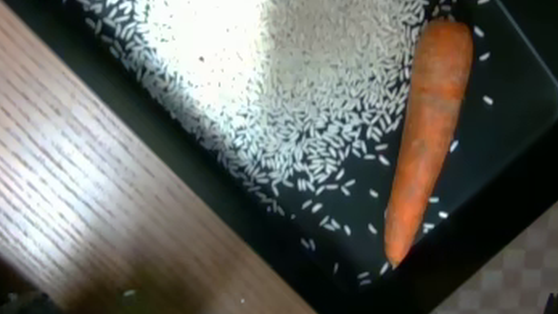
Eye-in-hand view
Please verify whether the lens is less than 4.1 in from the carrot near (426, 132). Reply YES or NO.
NO
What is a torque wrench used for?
A torque wrench is used to tighten bolts or nuts to a specific torque.
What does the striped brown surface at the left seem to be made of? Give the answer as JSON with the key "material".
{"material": "wood or a wood-look laminate"}
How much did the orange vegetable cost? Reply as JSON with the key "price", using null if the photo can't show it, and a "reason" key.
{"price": null, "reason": "The photo can't show what it cost."}
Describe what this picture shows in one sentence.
A carrot lies beside a pile of scattered white rice grains in a dark tray, next to a striped brown wood-look surface.
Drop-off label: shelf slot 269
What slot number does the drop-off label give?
The label gives slot 269.
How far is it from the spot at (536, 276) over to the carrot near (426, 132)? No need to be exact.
~5 in
